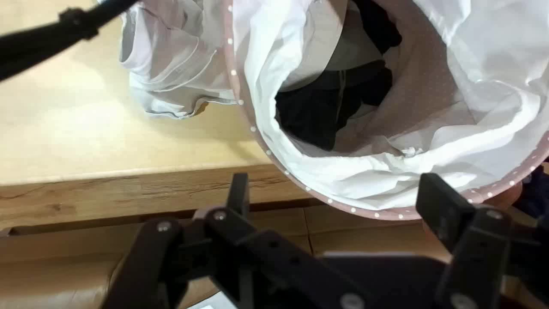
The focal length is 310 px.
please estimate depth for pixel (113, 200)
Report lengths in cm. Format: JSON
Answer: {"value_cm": 115}
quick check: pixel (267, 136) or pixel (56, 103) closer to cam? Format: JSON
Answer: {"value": "pixel (267, 136)"}
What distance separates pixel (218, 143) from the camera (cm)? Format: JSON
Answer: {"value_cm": 76}
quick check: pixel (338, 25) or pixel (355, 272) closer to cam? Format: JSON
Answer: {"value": "pixel (355, 272)"}
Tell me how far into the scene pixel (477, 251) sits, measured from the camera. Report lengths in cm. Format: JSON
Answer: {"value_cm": 9}
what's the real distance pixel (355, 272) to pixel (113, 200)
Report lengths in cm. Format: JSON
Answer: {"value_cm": 124}
